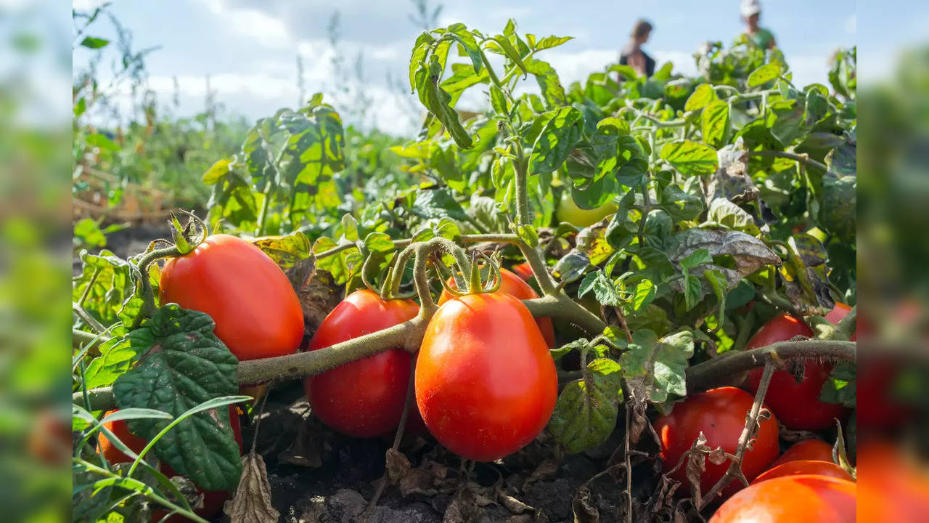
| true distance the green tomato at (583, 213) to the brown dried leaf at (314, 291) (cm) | 18.5 |
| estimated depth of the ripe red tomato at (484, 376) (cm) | 41.9 |
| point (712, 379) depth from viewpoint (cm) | 49.6 |
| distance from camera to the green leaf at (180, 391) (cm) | 41.8 |
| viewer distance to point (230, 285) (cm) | 45.7 |
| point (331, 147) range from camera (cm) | 61.1 |
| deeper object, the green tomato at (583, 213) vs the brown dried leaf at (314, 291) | green tomato |
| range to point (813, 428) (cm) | 49.4 |
